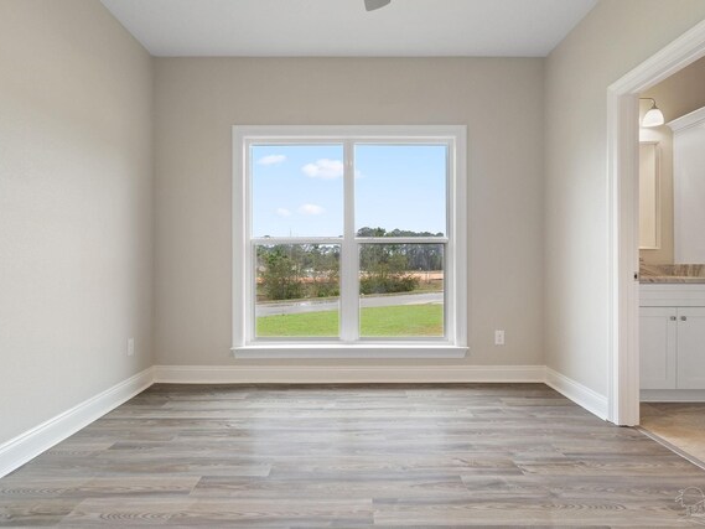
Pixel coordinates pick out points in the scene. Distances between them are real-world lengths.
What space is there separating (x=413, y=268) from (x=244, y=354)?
1615mm

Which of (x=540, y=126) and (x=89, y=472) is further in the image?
(x=540, y=126)

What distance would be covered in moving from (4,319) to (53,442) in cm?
82

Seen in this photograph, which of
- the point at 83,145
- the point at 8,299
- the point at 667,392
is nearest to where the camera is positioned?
the point at 8,299

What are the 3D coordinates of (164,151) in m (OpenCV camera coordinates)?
(-1.58, -0.94, 3.90)

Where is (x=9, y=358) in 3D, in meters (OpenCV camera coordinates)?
(-1.67, 0.46, 2.26)

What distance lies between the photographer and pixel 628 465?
234 centimetres

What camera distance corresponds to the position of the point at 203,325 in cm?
391

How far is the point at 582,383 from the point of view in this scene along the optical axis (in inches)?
131

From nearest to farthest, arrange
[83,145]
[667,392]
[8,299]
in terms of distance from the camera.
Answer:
[8,299] → [83,145] → [667,392]

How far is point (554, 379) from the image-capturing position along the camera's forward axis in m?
3.79

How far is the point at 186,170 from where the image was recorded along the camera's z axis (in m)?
3.90

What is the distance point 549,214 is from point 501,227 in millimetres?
393

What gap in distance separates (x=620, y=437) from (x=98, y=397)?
3.24 metres

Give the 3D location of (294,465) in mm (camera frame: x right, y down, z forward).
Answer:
(-293, 1007, 2339)

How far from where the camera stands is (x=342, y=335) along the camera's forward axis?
404 cm

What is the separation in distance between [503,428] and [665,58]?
2230mm

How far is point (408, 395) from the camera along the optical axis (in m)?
3.55

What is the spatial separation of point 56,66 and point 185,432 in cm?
223

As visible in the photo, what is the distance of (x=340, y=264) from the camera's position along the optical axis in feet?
13.3

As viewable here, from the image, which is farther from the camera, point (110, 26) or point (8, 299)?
point (110, 26)

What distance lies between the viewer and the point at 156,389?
371 cm
